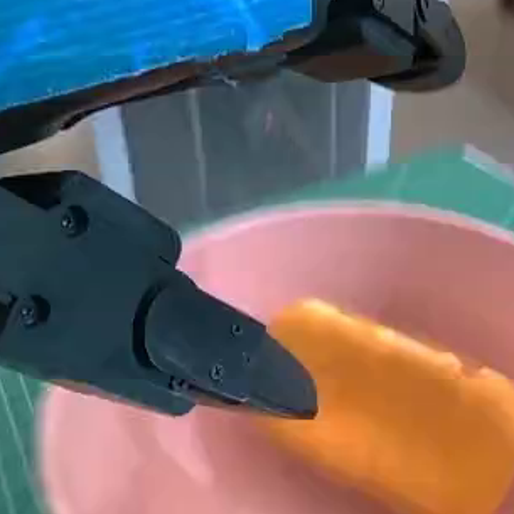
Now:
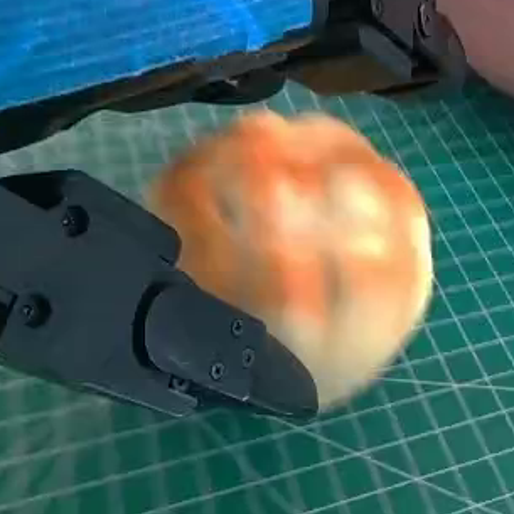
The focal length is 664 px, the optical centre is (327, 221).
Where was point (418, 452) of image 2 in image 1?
out of view
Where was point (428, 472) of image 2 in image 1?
out of view
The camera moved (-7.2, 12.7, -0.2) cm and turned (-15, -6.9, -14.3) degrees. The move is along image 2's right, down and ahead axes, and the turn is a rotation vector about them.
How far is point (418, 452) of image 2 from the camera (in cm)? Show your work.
In image 1: out of view, so can't triangulate
Depth: about 16.4 cm
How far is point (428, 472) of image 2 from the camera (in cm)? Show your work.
In image 1: out of view, so can't triangulate
Depth: about 16.1 cm
